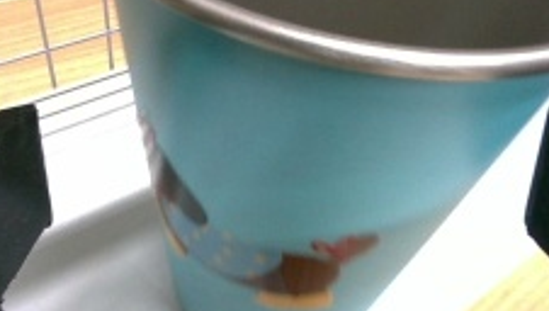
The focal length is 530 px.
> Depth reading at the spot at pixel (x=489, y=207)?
0.206 m
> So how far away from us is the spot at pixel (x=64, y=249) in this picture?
0.167 m
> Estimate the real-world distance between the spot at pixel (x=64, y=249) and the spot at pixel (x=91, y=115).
0.064 m
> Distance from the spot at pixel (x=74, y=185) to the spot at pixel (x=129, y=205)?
0.022 m
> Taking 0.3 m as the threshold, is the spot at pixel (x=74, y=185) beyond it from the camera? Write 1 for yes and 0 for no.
0
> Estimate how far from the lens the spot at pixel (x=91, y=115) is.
0.210 m
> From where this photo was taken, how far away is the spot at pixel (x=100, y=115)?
0.211 m
